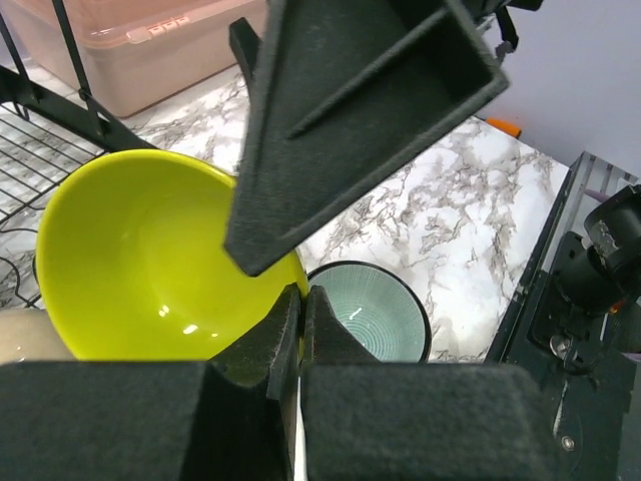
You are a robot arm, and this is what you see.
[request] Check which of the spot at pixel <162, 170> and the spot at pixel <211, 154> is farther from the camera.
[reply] The spot at pixel <211, 154>
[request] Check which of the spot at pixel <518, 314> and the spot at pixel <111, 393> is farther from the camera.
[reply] The spot at pixel <518, 314>
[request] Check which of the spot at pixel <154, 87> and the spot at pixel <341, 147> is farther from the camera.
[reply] The spot at pixel <154, 87>
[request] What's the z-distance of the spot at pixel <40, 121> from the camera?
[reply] 19.1 inches
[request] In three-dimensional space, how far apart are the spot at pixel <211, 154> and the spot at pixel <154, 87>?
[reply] 4.8 inches
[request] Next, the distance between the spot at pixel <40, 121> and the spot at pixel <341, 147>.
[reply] 21.2 inches
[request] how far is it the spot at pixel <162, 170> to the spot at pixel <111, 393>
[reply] 5.2 inches
